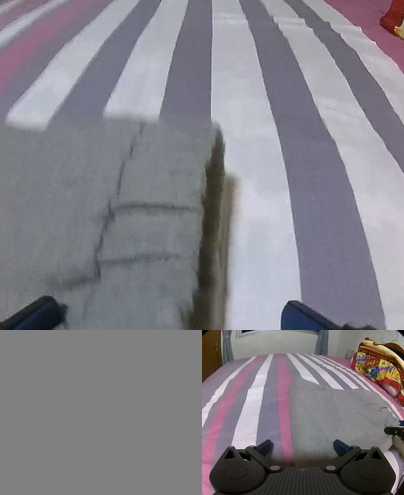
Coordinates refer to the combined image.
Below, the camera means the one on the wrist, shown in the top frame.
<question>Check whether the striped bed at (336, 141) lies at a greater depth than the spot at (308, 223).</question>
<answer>yep</answer>
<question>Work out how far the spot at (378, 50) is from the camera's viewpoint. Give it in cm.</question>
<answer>54.7 centimeters</answer>
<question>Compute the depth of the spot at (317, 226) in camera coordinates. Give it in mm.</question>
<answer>222 millimeters</answer>
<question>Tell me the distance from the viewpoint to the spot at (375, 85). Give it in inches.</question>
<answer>16.5 inches</answer>
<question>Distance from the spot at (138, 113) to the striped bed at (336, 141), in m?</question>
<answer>0.180 meters</answer>
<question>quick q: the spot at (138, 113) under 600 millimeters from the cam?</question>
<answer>yep</answer>
